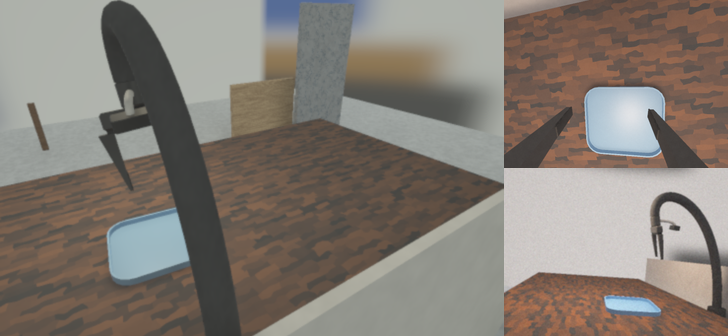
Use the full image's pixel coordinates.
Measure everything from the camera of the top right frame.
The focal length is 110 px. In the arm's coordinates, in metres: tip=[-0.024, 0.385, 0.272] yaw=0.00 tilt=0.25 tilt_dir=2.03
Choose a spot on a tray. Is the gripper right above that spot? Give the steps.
Tray: pixel (622, 120)
Spot straight below the gripper: (623, 86)
Gap right in the picture ≈ 0.003 m
Gap up in the picture ≈ -0.125 m
Picture right, in the arm's axes = (cos(yaw), sin(yaw)) = (cos(0.00), sin(0.00)) = (1.000, 0.000)
Picture up, in the arm's axes = (-sin(yaw), cos(yaw)) = (0.000, 1.000)
Move = gap right · picture right + gap up · picture up = 0.003 · (1.000, 0.000) + (-0.125) · (0.000, 1.000) = (0.003, -0.125) m
Target = tip + move = (-0.024, 0.385) + (0.003, -0.125) = (-0.021, 0.260) m
Length of the move = √(0.003² + (-0.125)²) = 0.125 m
Lined up (within 0.02 m)? 0.125 ≥ 0.02, so no
